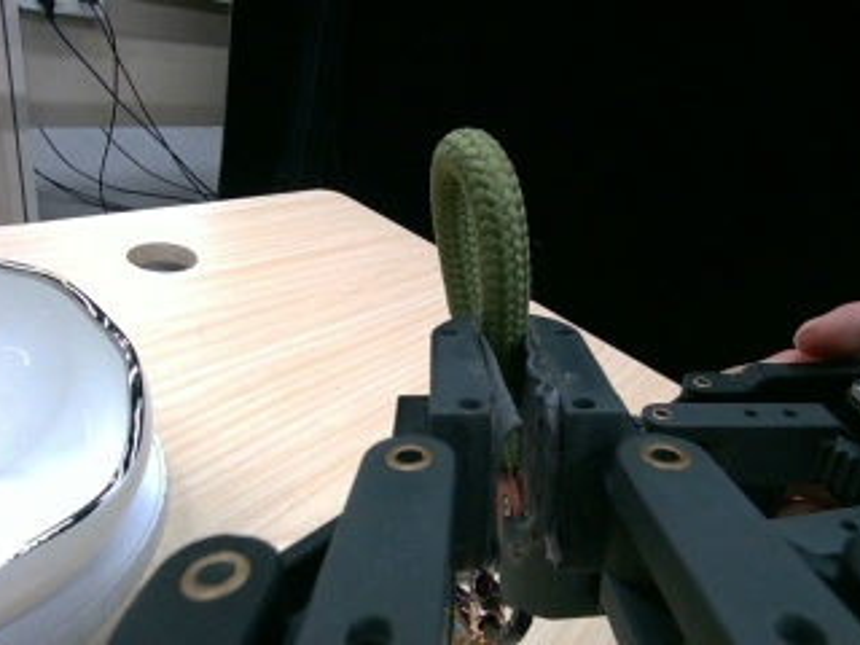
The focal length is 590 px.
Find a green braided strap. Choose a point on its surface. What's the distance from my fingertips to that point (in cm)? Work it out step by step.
Where the fingertips would meet: at (503, 361), depth ≈ 11.4 cm
Green braided strap: at (477, 189), depth ≈ 9.3 cm
Forward = object depth − fingertip depth = 9.3 − 11.4 = -2.1 cm
Right of the fingertips ≈ -0.6 cm
Down from the fingertips ≈ -2.9 cm
Total distance = √(forward² + right² + down²) = √((-2.1)² + (-0.6)² + (-2.9)²) = 3.6 cm
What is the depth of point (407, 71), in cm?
120.5
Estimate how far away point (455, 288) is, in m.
0.13
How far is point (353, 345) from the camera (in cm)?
41.7
